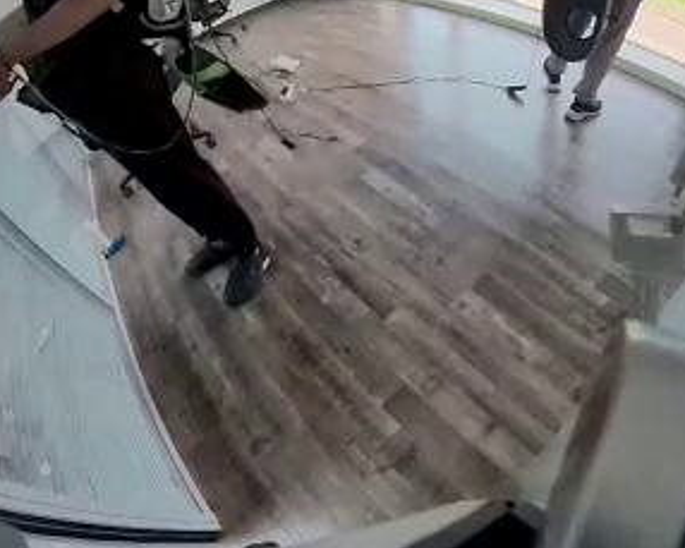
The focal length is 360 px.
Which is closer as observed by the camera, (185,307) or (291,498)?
(291,498)

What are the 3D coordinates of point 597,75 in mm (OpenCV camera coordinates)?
(1147, -1070, 1413)

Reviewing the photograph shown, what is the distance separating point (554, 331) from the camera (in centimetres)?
99.3

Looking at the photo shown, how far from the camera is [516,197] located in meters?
1.357

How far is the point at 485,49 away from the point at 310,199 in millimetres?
1666

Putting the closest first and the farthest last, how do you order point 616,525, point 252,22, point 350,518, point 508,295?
point 616,525 → point 350,518 → point 508,295 → point 252,22

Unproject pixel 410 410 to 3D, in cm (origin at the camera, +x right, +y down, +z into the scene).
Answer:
(17.7, 39.4, 101.4)

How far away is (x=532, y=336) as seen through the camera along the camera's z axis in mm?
1011

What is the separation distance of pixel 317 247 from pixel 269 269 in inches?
7.76

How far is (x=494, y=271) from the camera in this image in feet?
3.900

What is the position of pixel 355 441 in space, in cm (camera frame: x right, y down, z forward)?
(1.2, 47.3, 101.7)

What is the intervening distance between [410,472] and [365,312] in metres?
0.540

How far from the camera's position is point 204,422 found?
1200 millimetres

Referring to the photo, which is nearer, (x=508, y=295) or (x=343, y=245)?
(x=508, y=295)

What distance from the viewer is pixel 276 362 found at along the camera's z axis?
124.5 cm

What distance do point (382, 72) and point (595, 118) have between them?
133.4 cm

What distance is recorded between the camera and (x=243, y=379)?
124.7 cm

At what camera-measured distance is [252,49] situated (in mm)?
3071

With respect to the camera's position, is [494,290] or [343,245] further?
[343,245]

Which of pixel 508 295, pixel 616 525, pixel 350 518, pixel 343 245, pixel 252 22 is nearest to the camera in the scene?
pixel 616 525

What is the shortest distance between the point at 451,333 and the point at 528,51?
7.107 feet

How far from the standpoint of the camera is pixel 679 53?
4.813ft

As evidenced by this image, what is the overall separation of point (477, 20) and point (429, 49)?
28.18 inches
